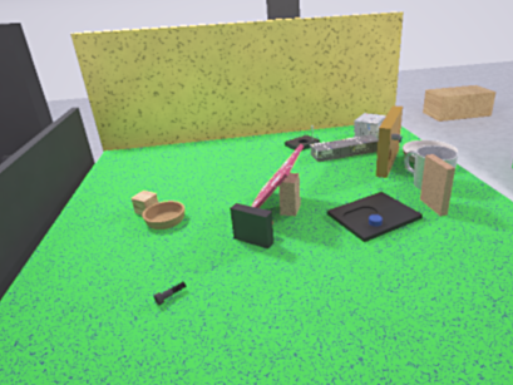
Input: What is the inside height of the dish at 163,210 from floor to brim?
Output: approximately 21 mm
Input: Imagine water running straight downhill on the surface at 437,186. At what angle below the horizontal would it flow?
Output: approximately 90 degrees
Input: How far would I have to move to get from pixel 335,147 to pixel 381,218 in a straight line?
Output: approximately 350 mm
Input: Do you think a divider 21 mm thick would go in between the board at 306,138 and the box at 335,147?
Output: yes
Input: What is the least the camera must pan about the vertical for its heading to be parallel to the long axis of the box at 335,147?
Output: approximately 78 degrees
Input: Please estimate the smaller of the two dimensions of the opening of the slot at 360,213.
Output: approximately 41 mm
